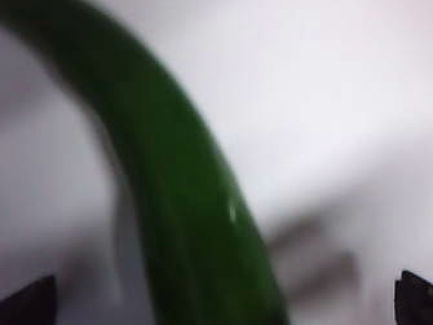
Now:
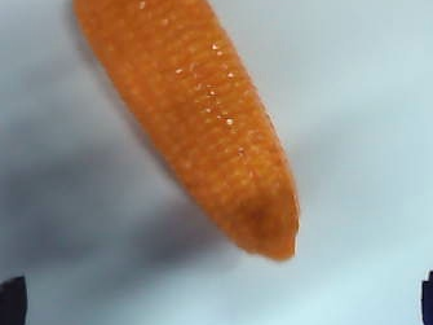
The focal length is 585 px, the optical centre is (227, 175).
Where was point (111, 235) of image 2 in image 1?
out of view
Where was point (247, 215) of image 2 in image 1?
out of view
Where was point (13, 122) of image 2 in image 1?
out of view
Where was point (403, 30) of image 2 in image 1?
out of view
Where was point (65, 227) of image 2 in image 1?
out of view
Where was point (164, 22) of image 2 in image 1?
out of view
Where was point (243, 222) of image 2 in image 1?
out of view
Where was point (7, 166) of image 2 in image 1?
out of view
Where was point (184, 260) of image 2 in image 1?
out of view
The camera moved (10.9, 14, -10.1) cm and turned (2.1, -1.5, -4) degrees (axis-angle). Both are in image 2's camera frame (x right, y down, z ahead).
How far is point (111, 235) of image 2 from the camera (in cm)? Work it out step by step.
Match in image 1: out of view, so can't triangulate
Depth by eye ≈ 25.0 cm
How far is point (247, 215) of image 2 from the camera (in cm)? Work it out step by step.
Match in image 1: out of view, so can't triangulate
Depth by eye ≈ 21.9 cm
